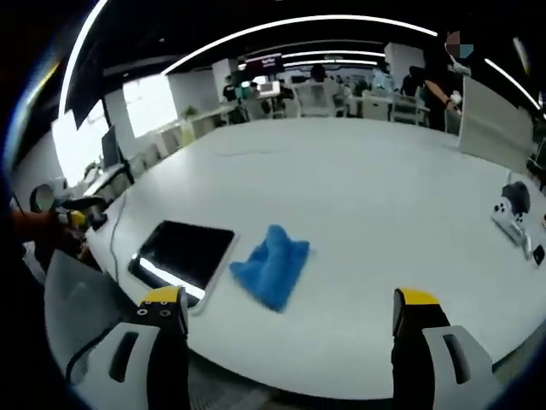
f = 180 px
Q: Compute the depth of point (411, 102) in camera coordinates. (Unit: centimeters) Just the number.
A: 172
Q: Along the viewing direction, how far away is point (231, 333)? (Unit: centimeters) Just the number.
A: 17
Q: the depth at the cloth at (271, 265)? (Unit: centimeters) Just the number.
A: 23
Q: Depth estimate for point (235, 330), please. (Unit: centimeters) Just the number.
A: 18
